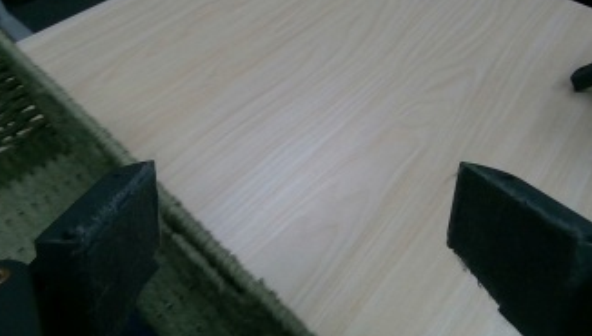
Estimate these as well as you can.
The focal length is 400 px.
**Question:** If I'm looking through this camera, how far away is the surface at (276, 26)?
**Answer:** 43.0 centimeters.

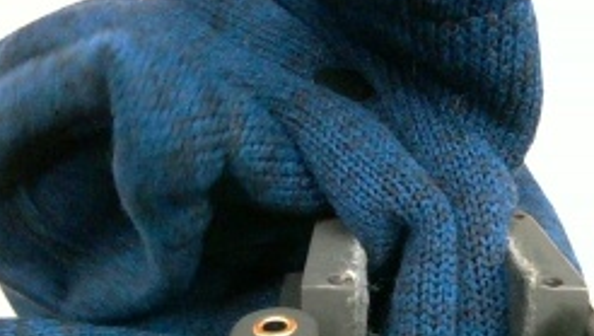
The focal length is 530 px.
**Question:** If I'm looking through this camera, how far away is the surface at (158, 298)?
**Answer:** 9.9 centimeters.

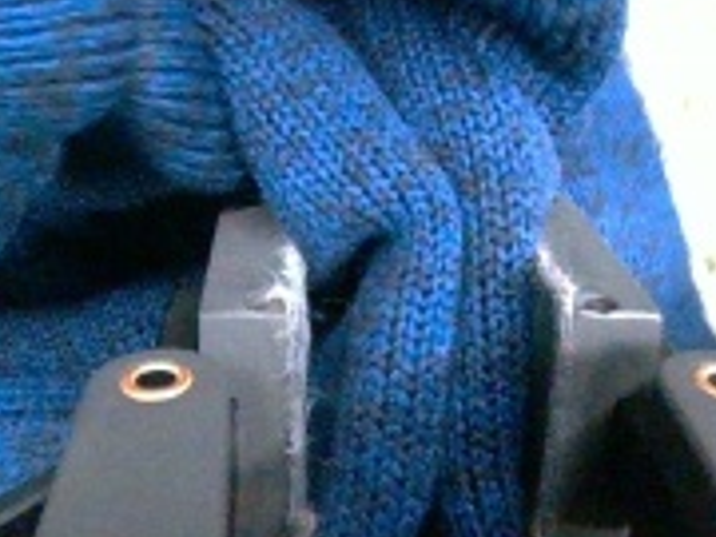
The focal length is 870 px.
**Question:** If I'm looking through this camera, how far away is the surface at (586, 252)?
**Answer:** 8.7 centimeters.

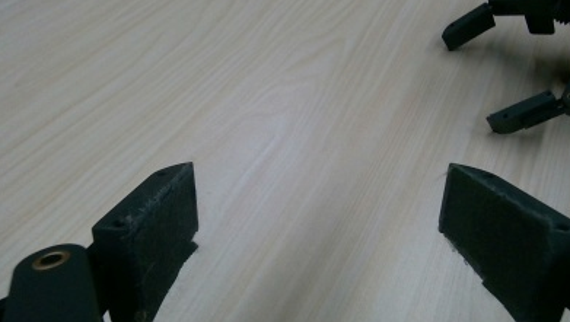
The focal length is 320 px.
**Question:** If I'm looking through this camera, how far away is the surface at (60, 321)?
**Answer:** 4.8 centimeters.

